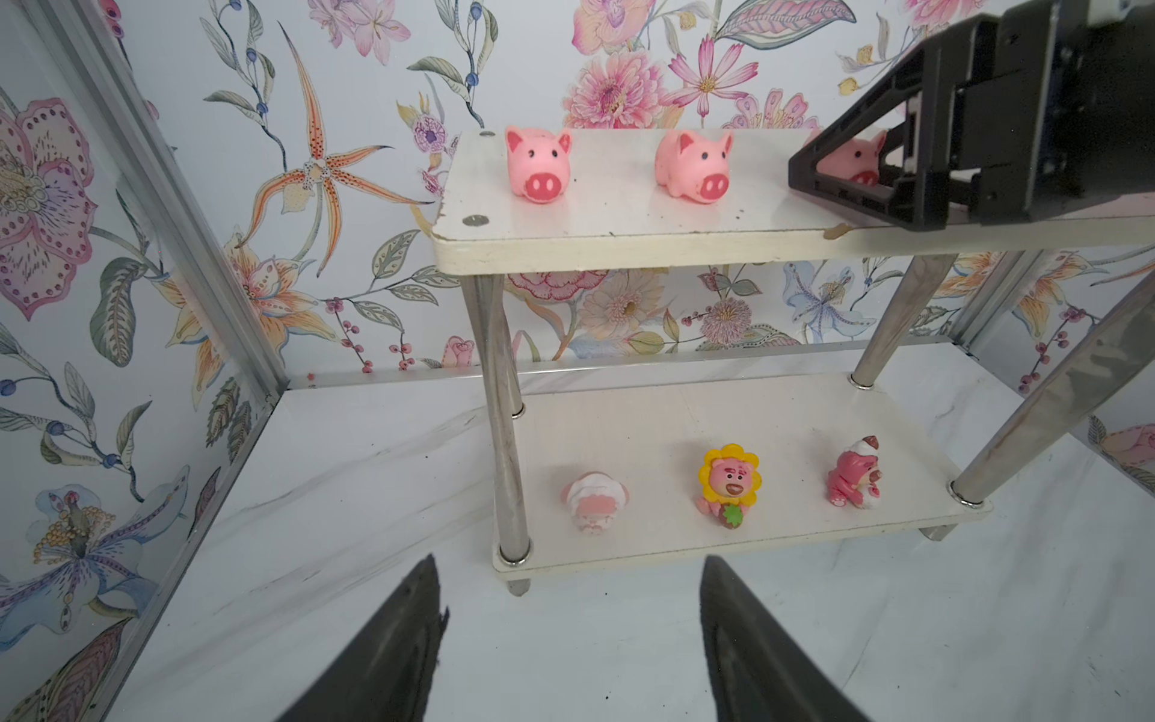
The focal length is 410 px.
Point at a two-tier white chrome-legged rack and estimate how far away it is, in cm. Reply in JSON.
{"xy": [639, 434], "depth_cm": 46.0}
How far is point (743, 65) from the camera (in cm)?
47.3
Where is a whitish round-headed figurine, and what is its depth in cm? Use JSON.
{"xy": [595, 497], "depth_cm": 34.2}
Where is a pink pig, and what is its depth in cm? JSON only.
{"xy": [539, 154], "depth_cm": 19.1}
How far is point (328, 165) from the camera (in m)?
0.473
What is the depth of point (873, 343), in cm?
50.5
